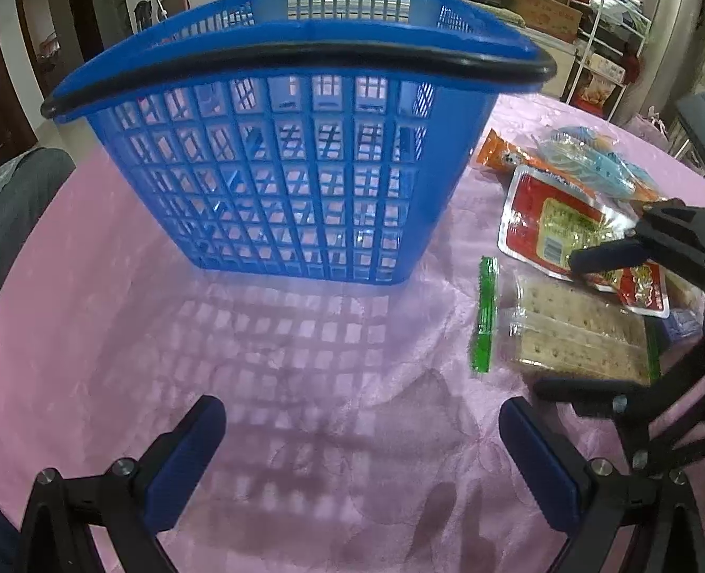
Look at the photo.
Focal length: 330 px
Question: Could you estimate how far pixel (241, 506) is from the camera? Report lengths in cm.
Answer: The camera is 10.5 cm from pixel (241, 506).

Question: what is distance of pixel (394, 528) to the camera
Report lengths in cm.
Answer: It's roughly 10.2 cm from the lens.

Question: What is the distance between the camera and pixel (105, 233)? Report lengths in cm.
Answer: 19.2 cm, roughly.

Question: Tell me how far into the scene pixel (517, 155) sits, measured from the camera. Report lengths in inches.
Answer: Close to 8.0 in.

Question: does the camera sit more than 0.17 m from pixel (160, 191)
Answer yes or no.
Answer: No.

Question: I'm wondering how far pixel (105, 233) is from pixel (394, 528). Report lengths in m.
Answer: Looks like 0.263 m.

